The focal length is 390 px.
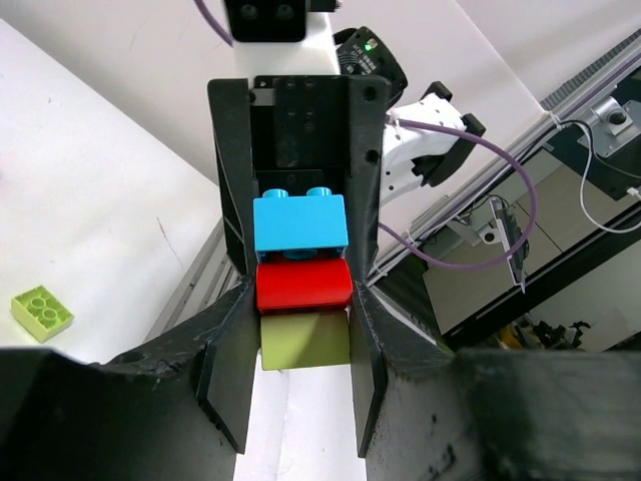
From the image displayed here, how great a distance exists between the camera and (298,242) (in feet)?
0.43

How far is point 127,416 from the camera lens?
0.05 metres

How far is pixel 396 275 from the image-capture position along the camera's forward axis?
13.078 feet

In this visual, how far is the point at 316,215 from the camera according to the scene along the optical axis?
0.14 m

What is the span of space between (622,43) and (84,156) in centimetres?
92.9

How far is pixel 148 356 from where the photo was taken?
2.96 inches

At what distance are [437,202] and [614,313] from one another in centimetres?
380.5

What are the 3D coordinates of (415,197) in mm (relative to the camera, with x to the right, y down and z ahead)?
(208, -102, 865)

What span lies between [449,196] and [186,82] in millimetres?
587

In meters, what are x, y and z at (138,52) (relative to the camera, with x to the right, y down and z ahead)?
(-0.346, -0.364, 0.740)

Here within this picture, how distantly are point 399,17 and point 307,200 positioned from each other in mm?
678

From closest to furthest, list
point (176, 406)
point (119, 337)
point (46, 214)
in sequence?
point (176, 406) → point (119, 337) → point (46, 214)

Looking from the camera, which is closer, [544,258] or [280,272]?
[280,272]

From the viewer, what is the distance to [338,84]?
0.21 metres

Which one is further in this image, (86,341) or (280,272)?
(86,341)

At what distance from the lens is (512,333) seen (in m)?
4.64

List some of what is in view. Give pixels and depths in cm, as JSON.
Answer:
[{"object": "red brick", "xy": [302, 286], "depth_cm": 13.5}, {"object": "yellow brick", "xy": [305, 341], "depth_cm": 14.0}]

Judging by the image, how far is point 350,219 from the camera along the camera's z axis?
197mm
